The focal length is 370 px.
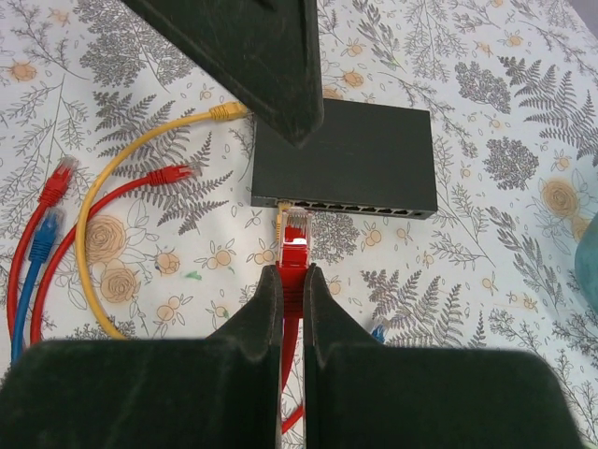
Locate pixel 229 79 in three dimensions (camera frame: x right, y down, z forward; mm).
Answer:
(-19, -40, 98)

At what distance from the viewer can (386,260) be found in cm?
31.9

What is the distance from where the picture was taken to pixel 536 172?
0.368 meters

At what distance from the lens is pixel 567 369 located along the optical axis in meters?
0.313

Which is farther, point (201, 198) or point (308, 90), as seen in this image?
point (201, 198)

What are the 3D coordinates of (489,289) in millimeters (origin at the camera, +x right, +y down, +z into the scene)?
(169, 54, 324)

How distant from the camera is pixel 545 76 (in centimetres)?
40.9

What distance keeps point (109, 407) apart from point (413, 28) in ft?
1.513

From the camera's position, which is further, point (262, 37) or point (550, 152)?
point (550, 152)

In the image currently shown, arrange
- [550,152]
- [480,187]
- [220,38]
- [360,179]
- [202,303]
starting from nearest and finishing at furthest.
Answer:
[220,38] < [202,303] < [360,179] < [480,187] < [550,152]

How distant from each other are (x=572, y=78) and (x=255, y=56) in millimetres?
468

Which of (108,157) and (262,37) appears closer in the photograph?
(262,37)

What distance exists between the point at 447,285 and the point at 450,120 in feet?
0.558

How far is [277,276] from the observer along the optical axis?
13.0cm

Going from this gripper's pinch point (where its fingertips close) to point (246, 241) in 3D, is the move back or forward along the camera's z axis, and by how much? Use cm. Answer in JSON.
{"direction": "forward", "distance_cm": 15.7}

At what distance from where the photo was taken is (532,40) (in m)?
0.422

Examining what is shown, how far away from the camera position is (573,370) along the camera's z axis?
0.313 metres

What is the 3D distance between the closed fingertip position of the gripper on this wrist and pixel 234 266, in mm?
159

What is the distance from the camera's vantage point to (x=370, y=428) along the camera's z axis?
3.0 centimetres

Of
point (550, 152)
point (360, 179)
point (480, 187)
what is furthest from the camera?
point (550, 152)

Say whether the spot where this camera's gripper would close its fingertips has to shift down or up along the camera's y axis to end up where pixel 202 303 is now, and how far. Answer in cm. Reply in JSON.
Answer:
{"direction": "down", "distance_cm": 4.0}

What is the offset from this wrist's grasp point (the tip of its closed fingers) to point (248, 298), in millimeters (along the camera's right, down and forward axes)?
(-40, 37, 144)

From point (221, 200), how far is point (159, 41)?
6.92 inches

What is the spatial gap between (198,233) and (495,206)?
276 millimetres

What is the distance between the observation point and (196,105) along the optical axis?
13.27 inches

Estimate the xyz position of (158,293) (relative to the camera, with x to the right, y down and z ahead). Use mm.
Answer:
(-110, 50, 286)

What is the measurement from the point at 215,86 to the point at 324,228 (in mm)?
170
